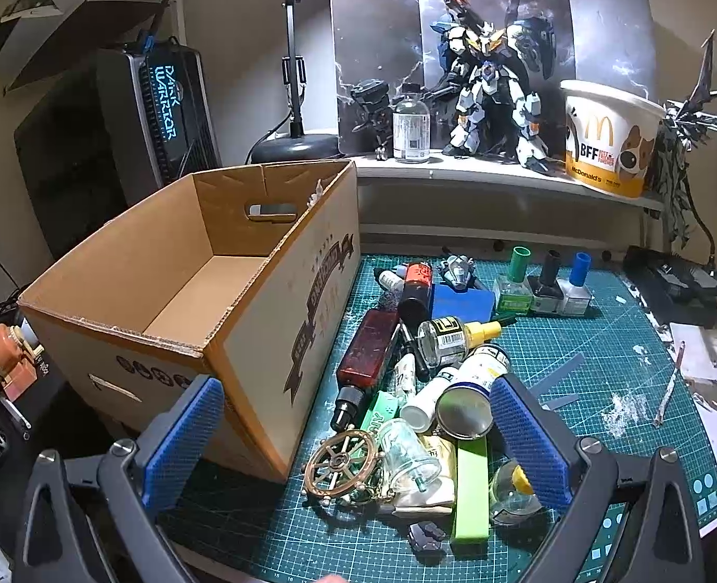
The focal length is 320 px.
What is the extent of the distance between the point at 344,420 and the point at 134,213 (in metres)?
0.354

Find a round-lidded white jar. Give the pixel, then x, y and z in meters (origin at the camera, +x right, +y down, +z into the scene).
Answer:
[472,390], at (0.076, 0.066, 0.198)

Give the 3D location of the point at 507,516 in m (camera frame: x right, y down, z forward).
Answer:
(0.099, 0.151, 0.159)

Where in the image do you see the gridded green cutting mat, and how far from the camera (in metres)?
(591, 369), 0.277 metres

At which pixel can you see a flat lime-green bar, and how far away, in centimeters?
(472, 495), 17.6 centimeters

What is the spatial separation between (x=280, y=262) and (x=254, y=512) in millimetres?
189

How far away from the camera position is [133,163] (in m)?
0.357

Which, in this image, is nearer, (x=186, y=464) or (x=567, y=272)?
(x=186, y=464)

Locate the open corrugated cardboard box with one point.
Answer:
(191,302)

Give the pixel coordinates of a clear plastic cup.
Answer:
[407, 452]

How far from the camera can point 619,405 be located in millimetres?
233

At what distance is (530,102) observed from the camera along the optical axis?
12.28 inches

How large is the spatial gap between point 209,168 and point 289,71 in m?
0.216

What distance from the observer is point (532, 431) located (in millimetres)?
77

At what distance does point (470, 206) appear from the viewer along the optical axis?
19.61 inches

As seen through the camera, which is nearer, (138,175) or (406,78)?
(138,175)

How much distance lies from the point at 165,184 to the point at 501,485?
52.8cm

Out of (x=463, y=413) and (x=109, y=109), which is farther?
(x=109, y=109)

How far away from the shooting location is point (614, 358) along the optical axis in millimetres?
282

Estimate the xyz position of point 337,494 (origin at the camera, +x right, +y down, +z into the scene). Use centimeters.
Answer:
(-1.4, 13.3, 18.0)

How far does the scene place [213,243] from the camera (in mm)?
508

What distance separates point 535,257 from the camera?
468 millimetres
